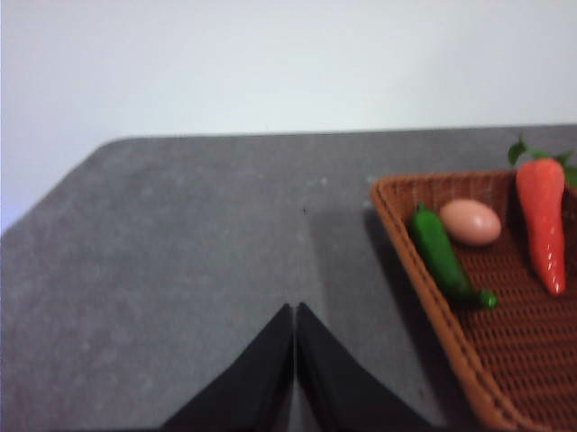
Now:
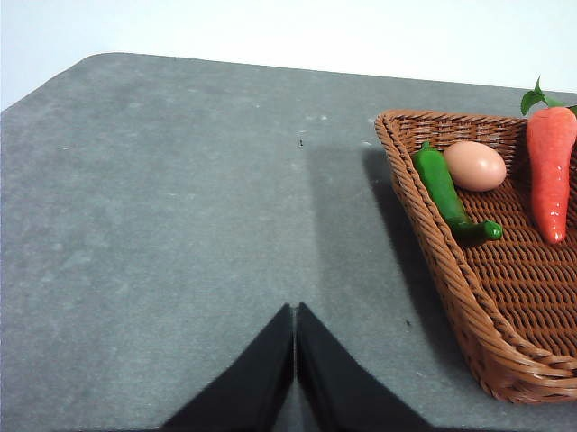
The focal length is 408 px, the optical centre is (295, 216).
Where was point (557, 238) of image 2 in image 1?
[558, 289]
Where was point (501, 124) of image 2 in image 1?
[492, 178]
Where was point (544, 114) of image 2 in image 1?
[530, 168]
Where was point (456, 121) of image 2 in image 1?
[448, 179]
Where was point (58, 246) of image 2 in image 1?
[86, 345]
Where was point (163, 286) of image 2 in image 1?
[185, 378]
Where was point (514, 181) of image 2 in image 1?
[512, 229]
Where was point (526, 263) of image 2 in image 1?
[529, 318]
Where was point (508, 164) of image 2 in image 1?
[503, 216]
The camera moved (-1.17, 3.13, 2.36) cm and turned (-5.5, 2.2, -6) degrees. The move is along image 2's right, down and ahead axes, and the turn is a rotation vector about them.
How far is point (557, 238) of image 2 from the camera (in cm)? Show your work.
Match in image 1: (558, 289)
Lens distortion: small
Without the rotation = (558, 289) rotated by (5.5, -2.2, 6) degrees = (526, 273)
Disparity in y = 273 − 238 = 35 px
Pixels from centre = 273 − 216 = 57 px
Depth = (focal length × move down − pixels from centre × move ahead) ÷ disparity = (408 × 3.13 − 57 × 2.36) ÷ 35 = (1277.04 − 134.52) ÷ 35 = 1142.52 ÷ 35 = 32.6 cm
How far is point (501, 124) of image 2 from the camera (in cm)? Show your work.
Match in image 1: (492, 178)
Lens distortion: small
Without the rotation = (492, 178) rotated by (5.5, -2.2, 6) degrees = (480, 159)
Disparity in y = 159 − 124 = 35 px
Pixels from centre = 159 − 216 = -57 px
Depth = (focal length × move down − pixels from centre × move ahead) ÷ disparity = (408 × 3.13 − (-57) × 2.36) ÷ 35 = (1277.04 − (-134.52)) ÷ 35 = 1411.56 ÷ 35 = 40.3 cm
